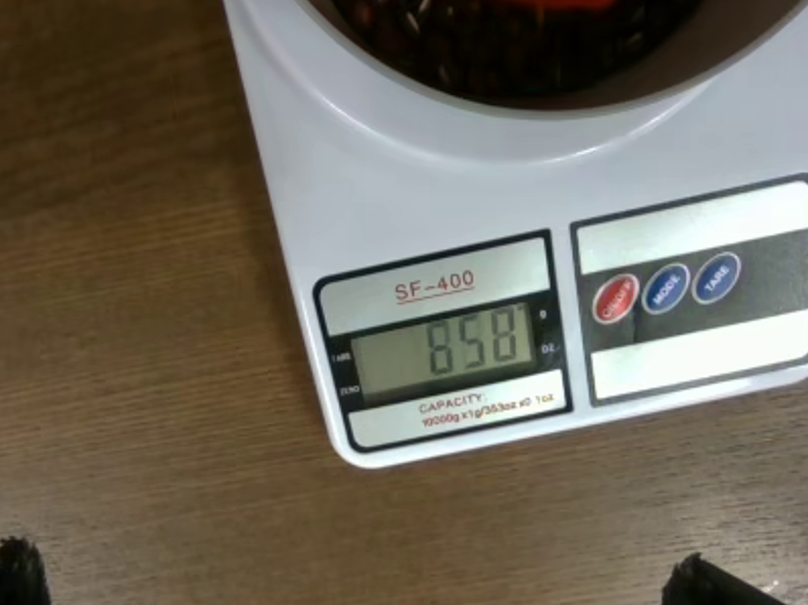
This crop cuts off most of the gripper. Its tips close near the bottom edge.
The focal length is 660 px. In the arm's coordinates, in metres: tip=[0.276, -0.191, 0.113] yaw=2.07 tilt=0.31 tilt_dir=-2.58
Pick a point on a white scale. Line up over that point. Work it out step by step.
White scale: at (561, 264)
Where the gripper would land: (371, 416)
Gap right in the picture ≈ 0.053 m
Gap up in the picture ≈ 0.046 m
Picture right, in the arm's axes = (cos(yaw), sin(yaw)) = (cos(2.07), sin(2.07)) = (-0.479, 0.878)
Picture up, in the arm's axes = (-sin(yaw), cos(yaw)) = (-0.878, -0.479)
Move = gap right × picture right + gap up × picture up = 0.053 × (-0.479, 0.878) + 0.046 × (-0.878, -0.479) = (-0.066, 0.025) m
New position = tip + move = (0.276, -0.191) + (-0.066, 0.025) = (0.210, -0.166) m
Length of the move = √((-0.066)² + 0.025²) = 0.071 m
Lined up to begin with (within 0.02 m)? 0.071 ≥ 0.02, so no
